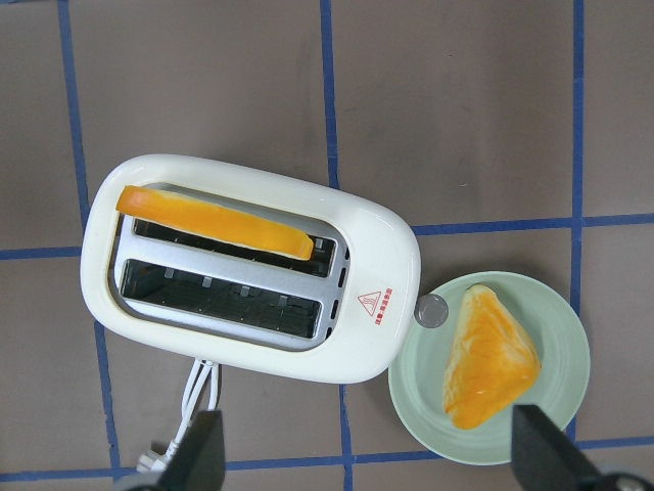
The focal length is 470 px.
Depth comparison between the point at 159,196 and the point at 278,441: which is farther? Use a full sentence.
Depth comparison of the point at 159,196 and the point at 278,441: the farther is the point at 278,441.

Given 90 centimeters, is the point at 396,203 nearer the camera than that?
Yes.

how far apart the point at 4,167 and the point at 10,158
Use a full sentence.
A string stretched from the point at 4,167 to the point at 10,158 would measure 1.1 centimeters.

